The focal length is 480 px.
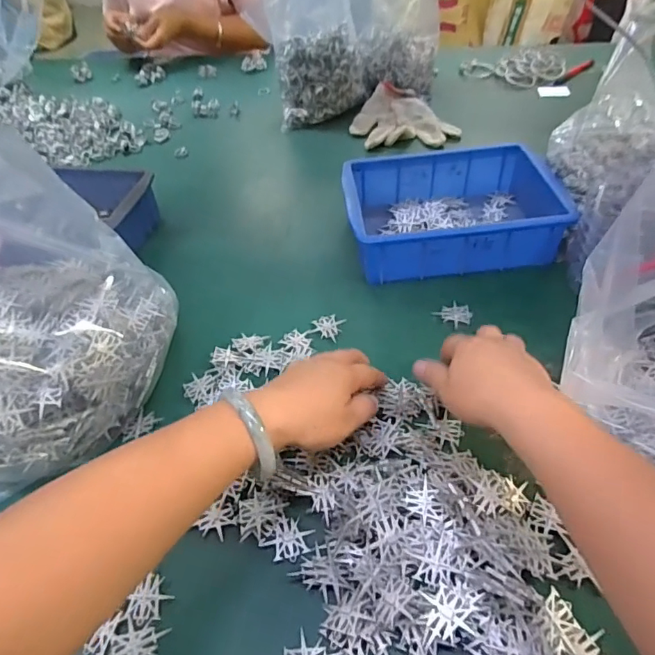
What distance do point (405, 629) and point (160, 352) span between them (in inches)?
12.67

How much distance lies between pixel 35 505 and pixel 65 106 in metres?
0.91

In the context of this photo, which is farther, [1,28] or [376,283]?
[1,28]

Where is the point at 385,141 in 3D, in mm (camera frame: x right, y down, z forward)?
(94, -300, 782)

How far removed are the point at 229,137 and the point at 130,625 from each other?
750 mm

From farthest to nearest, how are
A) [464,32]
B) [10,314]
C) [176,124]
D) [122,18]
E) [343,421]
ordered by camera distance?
[464,32] → [122,18] → [176,124] → [10,314] → [343,421]

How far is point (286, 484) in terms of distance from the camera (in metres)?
0.38

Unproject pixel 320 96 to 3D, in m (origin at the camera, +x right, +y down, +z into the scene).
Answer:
(-0.012, -0.389, 0.819)

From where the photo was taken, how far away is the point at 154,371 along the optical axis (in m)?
0.47

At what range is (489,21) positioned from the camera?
6.657ft

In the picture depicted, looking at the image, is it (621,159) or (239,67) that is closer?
(621,159)

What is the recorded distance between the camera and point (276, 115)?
883mm

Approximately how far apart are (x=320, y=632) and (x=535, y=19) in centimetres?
227.9

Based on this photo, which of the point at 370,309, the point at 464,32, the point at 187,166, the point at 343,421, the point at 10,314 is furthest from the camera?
the point at 464,32

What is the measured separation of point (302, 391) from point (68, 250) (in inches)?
13.19

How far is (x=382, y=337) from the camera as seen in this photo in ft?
1.69

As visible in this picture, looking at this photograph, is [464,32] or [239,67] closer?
[239,67]

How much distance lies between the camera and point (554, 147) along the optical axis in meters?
0.59

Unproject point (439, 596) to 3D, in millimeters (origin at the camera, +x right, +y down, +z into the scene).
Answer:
(74, 178, 321)

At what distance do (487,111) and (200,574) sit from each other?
90.3 cm

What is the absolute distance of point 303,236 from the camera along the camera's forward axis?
64.1 centimetres

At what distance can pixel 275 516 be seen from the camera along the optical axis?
381mm

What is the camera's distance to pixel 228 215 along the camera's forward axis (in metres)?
0.69
